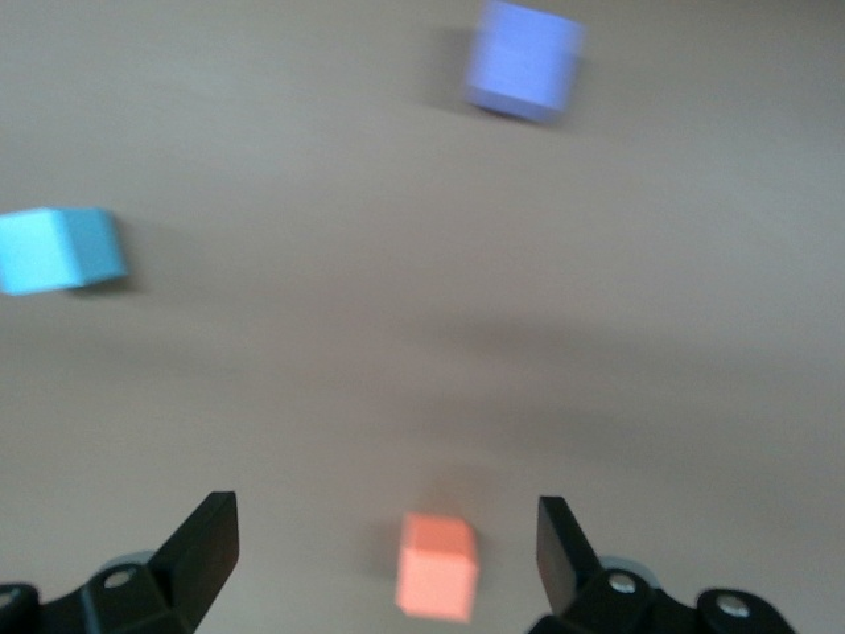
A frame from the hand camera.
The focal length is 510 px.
> Numbering them 1 and 2 from the left in this photo, which gets number 1, the orange block at 439,562 or the sky-blue block at 54,250?
Options: the orange block | the sky-blue block
the sky-blue block
> Would pushing the sky-blue block at 54,250 to the right, as seen from the camera, move it toward the orange block at 439,562?
Options: yes | no
yes
> Which of left or right would make the claim 'the blue block at 520,73 isn't on the gripper's ___' the truth, judging by the camera view?
Options: left | right
left
